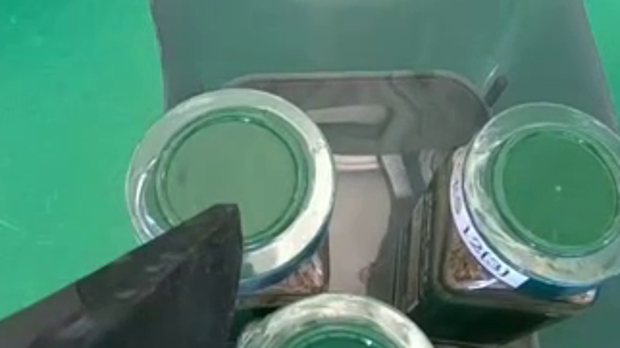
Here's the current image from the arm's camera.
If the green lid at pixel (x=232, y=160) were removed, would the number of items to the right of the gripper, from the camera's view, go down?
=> No.
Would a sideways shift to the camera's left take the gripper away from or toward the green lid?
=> Toward.
